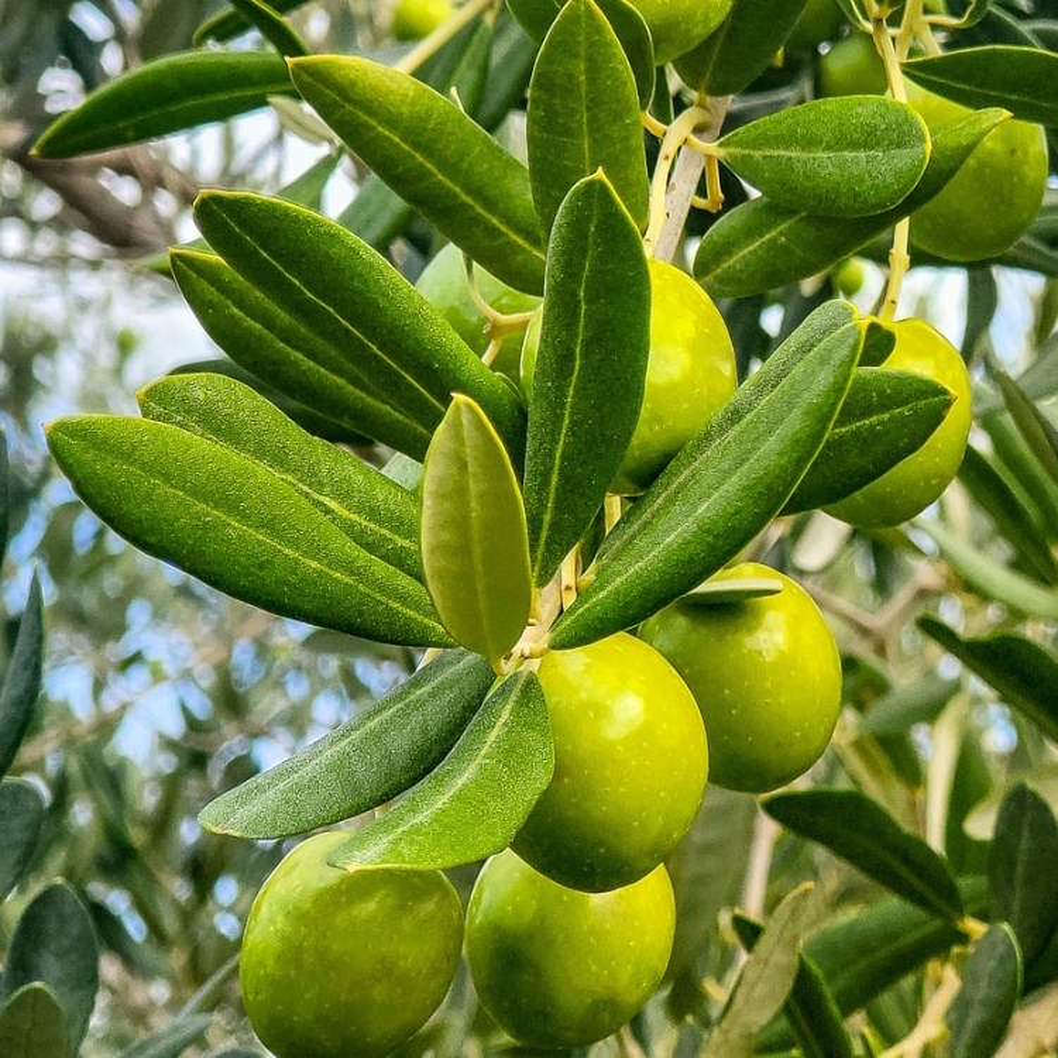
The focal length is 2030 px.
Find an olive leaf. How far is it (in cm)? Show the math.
Pixel: (584, 370)
Edge pixels: (546, 581), (610, 184)
Apparent span = √((610 − 546)² + (581 − 184)²) = 402 px
True span ≈ 4.0 cm
Depth = focal length × true span / apparent span = 2030 × 4.0 / 402 = 20.2 cm
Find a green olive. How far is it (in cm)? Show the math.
Pixel: (614, 765)
Edge pixels: (597, 889), (634, 638)
Apparent span = √((634 − 597)² + (889 − 638)²) = 254 px
True span ≈ 2.5 cm
Depth = focal length × true span / apparent span = 2030 × 2.5 / 254 = 20.0 cm
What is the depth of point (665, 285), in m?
0.221
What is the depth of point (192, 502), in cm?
19.4
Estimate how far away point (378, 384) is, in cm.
21.6
